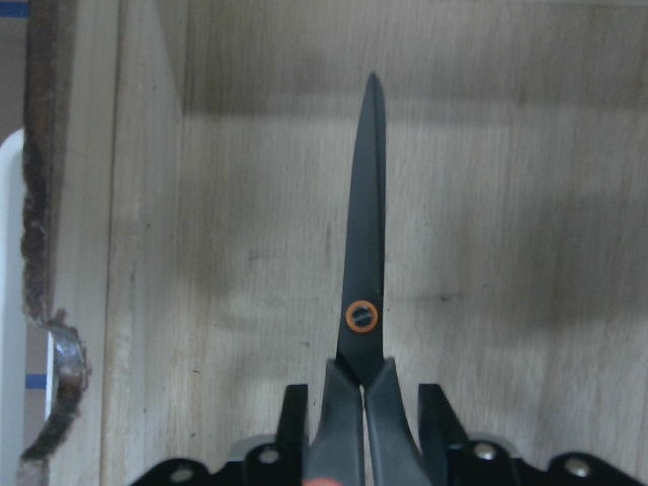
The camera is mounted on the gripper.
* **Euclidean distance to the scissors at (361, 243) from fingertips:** 0.058 metres
